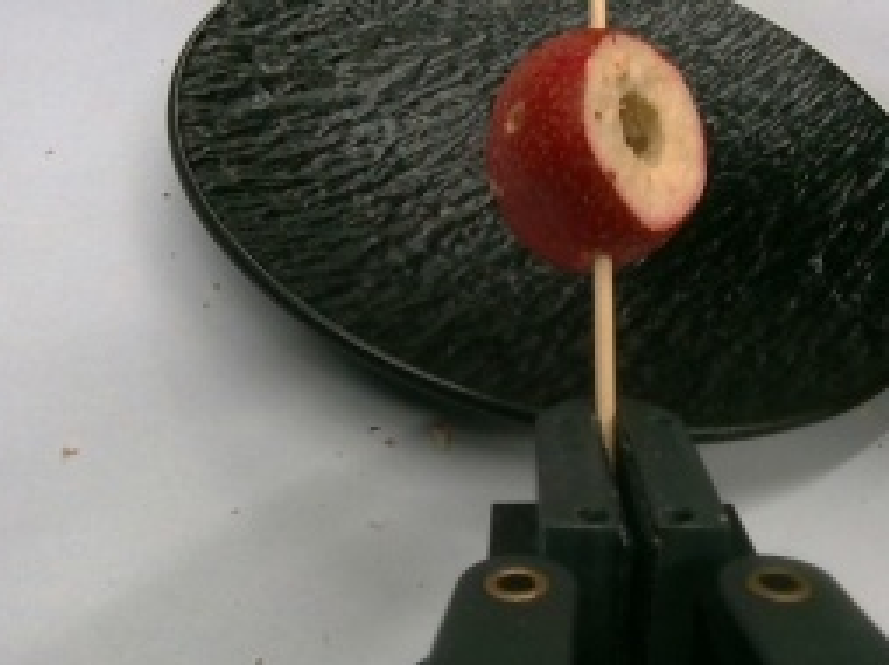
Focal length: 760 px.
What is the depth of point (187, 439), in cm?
15.1
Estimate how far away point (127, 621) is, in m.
0.129
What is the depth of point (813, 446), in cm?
18.2
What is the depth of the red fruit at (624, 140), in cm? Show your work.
Physical size ~ 2.6 cm
Endpoints: (492, 174), (699, 122)
Size in the image = sqrt((699 - 492)**2 + (174 - 122)**2) = 213 px
Depth = focal length * physical size / size in the image = 760 * 2.6 / 213 = 9.3 cm
